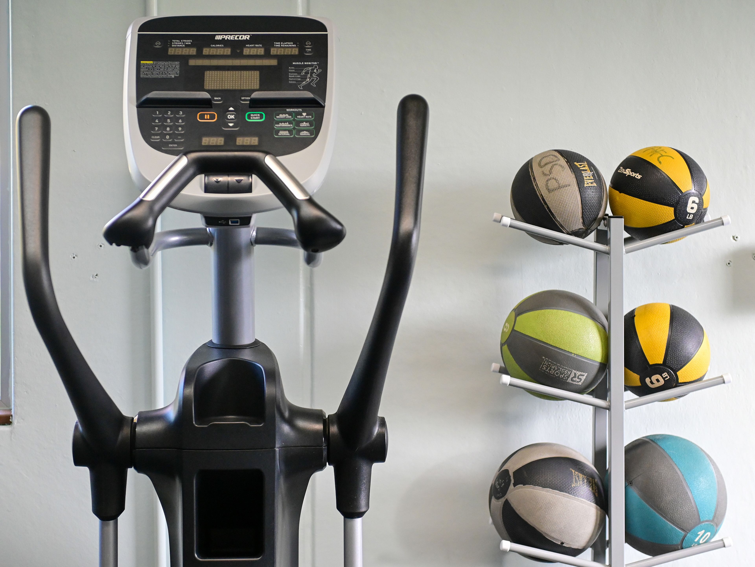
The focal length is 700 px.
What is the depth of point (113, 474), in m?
1.090
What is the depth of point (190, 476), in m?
1.078
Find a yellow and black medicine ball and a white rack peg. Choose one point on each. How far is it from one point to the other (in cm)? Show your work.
Yellow and black medicine ball: pixel (658, 192), depth ≈ 148.3 cm
White rack peg: pixel (549, 389), depth ≈ 148.0 cm
Offset in the image plane ≈ 47.9 cm
Depth offset = 148.3 - 148.0 = 0.3 cm
Distance = √(offset in the image plane² + depth offset²) = √(47.9² + 0.3²) = 47.9 cm
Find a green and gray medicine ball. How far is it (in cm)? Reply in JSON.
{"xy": [556, 341], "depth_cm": 145.8}
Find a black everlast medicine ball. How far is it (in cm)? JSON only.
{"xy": [559, 194], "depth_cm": 148.1}
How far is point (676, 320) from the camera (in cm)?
148.6
